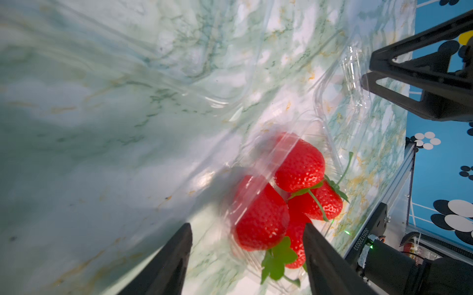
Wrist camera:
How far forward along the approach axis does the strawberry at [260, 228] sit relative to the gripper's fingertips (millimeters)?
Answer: 9 mm
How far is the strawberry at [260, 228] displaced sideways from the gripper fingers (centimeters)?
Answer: 1.0 cm to the right
